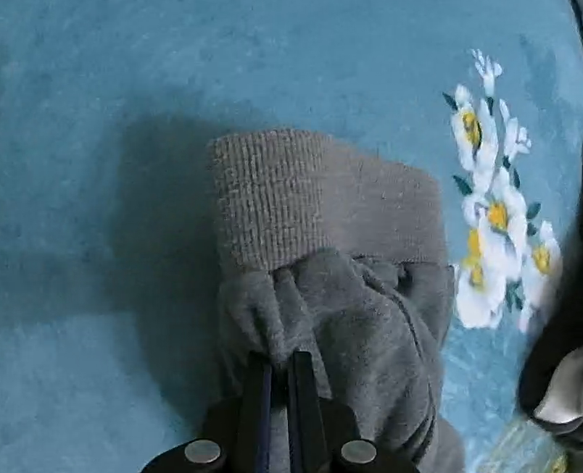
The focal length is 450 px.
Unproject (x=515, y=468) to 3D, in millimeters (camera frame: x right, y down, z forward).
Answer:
(218, 222, 348)

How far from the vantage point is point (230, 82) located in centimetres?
18.4

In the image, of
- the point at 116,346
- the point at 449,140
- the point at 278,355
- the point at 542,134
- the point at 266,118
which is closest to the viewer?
the point at 278,355

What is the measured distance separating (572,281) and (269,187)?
355 millimetres

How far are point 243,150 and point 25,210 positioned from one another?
87mm

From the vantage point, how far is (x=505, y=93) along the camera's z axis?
282 millimetres

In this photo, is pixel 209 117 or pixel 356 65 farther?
pixel 356 65

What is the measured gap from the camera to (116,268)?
0.17 meters

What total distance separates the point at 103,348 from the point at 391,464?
0.426ft

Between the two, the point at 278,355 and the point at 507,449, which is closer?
the point at 278,355

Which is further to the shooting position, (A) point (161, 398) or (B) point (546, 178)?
(B) point (546, 178)

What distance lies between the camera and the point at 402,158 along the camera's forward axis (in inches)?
9.31

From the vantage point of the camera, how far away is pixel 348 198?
0.459ft

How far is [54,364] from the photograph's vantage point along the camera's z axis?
0.15m

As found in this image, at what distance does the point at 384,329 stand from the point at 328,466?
0.06 meters

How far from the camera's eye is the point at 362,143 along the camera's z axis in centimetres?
22.2

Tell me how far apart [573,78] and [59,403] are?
45.5cm

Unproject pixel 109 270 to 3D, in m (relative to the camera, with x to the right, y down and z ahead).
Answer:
(-0.071, 0.013, 0.164)

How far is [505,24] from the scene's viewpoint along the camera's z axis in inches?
11.00

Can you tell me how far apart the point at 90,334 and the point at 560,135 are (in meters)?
0.38

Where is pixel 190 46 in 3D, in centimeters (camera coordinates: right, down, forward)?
(-4.2, -8.0, 17.3)

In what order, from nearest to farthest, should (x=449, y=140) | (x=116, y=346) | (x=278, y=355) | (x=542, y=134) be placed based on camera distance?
(x=278, y=355) → (x=116, y=346) → (x=449, y=140) → (x=542, y=134)

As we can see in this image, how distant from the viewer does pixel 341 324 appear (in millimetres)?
136
